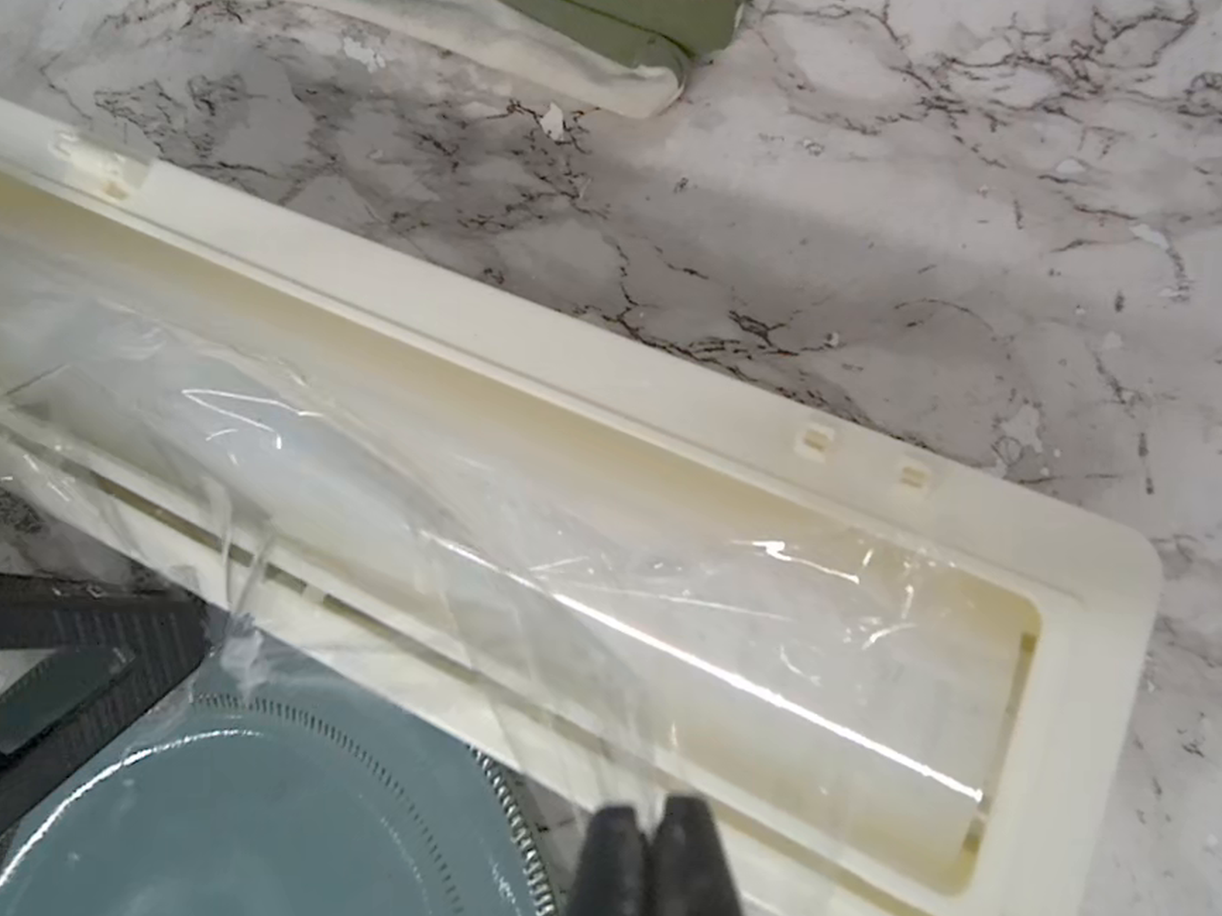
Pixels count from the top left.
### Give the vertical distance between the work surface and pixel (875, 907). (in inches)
3.1 inches

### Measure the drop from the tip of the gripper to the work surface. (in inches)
7.1 inches

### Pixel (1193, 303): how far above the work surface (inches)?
0.0 inches

